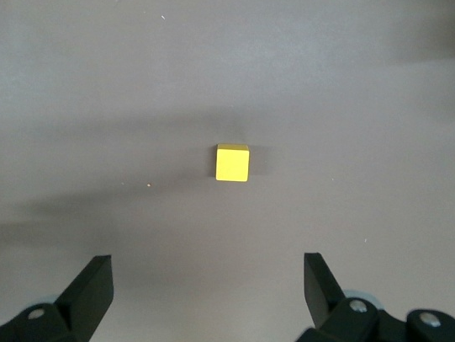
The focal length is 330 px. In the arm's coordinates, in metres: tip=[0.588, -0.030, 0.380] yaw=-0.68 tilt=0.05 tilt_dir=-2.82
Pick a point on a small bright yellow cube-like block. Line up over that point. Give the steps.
Small bright yellow cube-like block: pixel (232, 156)
Where the gripper would land: (227, 140)
Gap right in the picture ≈ 0.008 m
Gap up in the picture ≈ -0.017 m
Picture right, in the arm's axes = (cos(yaw), sin(yaw)) = (cos(-0.68), sin(-0.68)) = (0.778, -0.629)
Picture up, in the arm's axes = (-sin(yaw), cos(yaw)) = (0.629, 0.778)
Move = gap right × picture right + gap up × picture up = 0.008 × (0.778, -0.629) + (-0.017) × (0.629, 0.778) = (-0.004, -0.018) m
Target = tip + move = (0.588, -0.030) + (-0.004, -0.018) = (0.584, -0.048) m
Distance to move = √((-0.004)² + (-0.018)²) = 0.018 m
Lined up before moving (within 0.02 m)? 0.018 < 0.02, so yes
